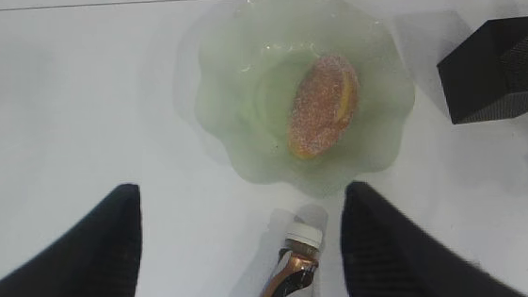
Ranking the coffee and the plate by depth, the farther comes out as the plate.
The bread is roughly 0.06 m across.
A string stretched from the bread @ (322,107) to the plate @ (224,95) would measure 0.10 m.
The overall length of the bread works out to 0.11 m.
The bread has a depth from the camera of 0.45 m.
